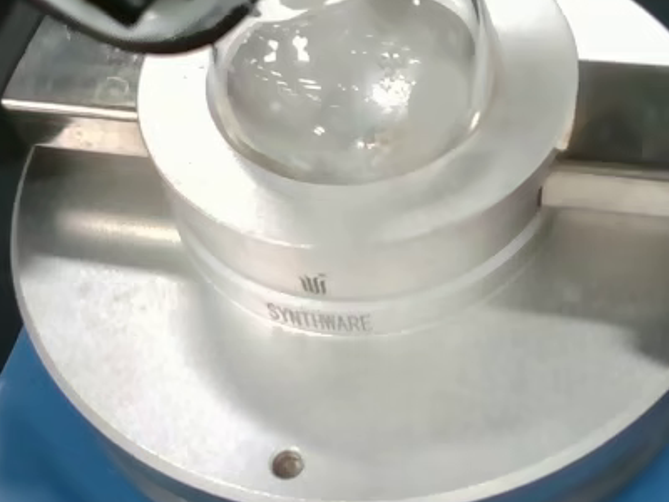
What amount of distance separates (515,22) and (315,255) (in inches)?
2.24

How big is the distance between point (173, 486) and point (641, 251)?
0.095 metres

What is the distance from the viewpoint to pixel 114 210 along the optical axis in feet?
0.672

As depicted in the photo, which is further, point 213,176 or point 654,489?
point 654,489

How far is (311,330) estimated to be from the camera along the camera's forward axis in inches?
7.18

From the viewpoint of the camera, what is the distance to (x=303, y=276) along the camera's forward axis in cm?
17.2

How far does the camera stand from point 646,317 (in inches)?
7.10

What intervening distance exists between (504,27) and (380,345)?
0.060 meters

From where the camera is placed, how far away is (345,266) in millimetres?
168

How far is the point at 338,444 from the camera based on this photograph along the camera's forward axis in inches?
6.73

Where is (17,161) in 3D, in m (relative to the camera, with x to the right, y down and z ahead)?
(-0.063, -0.018, 0.206)

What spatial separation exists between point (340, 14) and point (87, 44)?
5.9 cm

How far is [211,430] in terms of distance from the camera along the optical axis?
175mm

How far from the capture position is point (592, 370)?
17.5cm

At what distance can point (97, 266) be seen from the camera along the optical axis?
0.648ft

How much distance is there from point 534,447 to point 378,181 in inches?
2.02

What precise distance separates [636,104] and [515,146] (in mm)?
25

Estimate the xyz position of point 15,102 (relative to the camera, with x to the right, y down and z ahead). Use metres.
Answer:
(-0.059, -0.027, 0.194)

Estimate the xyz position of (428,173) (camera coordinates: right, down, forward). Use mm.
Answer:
(15, -13, 168)

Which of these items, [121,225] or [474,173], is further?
[121,225]

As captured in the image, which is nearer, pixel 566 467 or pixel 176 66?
pixel 566 467
